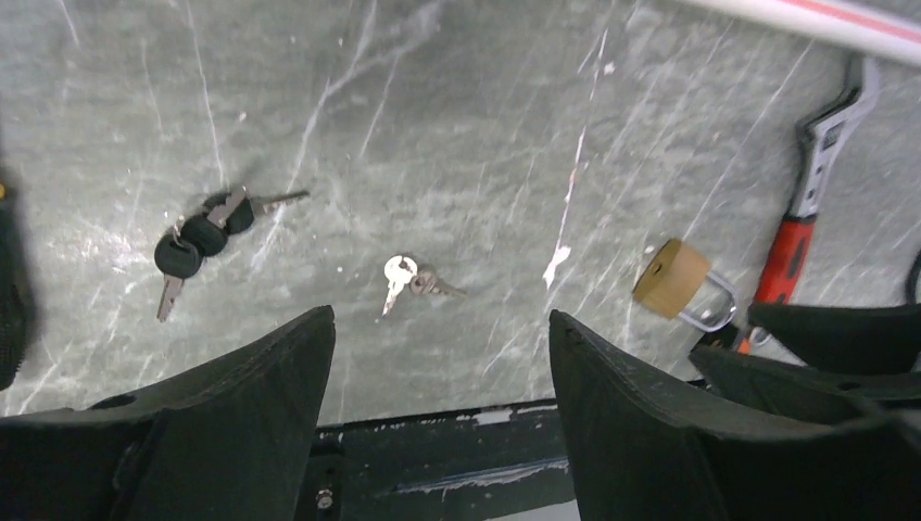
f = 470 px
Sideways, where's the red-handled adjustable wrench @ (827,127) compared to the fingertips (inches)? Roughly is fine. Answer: Right by 11 inches
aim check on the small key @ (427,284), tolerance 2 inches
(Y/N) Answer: N
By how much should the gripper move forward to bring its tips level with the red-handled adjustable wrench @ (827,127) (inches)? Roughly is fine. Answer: 9 inches
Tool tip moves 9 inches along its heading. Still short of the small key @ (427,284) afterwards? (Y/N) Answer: N
